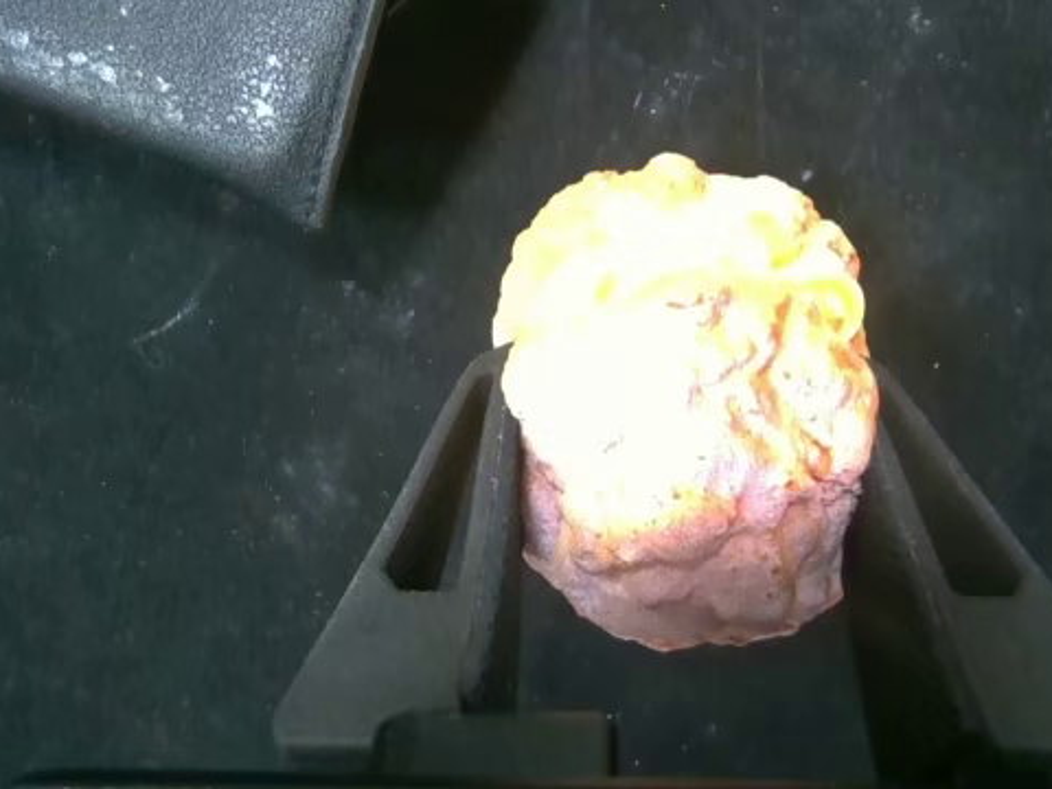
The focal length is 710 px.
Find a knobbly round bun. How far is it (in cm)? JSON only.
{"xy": [691, 386], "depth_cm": 9.1}
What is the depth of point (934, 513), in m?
0.09
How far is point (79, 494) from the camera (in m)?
0.14
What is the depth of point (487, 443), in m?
0.10
